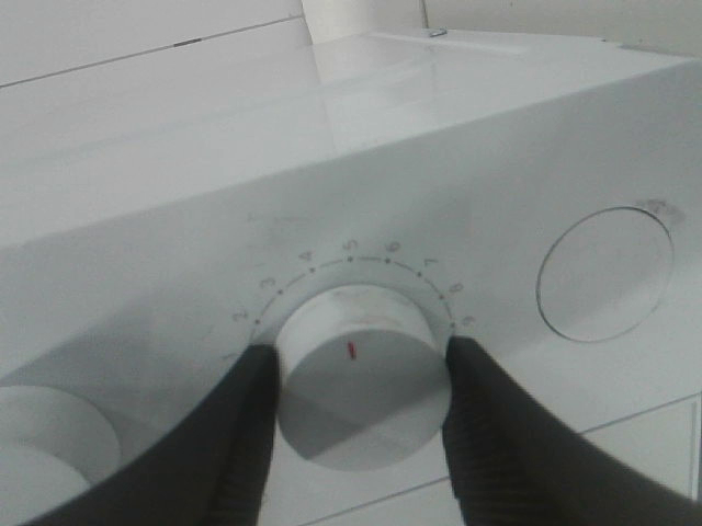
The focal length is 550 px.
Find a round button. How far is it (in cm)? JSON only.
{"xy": [606, 272], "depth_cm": 12.5}
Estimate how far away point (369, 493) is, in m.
0.141
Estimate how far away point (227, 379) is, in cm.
9.7
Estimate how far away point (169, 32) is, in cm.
64.9
